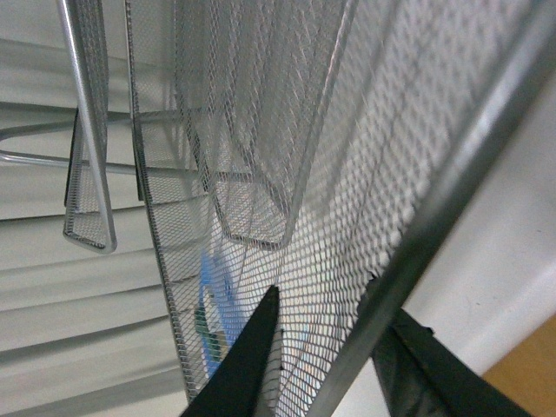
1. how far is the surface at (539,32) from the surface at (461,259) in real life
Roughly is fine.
4 inches
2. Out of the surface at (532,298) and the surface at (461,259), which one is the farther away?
the surface at (461,259)
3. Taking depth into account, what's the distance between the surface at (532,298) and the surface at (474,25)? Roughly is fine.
5 inches
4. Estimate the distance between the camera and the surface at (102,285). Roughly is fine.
27 inches
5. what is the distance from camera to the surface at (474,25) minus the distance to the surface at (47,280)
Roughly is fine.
-18 inches
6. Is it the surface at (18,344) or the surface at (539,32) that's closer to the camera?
the surface at (539,32)
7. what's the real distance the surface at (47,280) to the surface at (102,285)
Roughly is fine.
4 inches
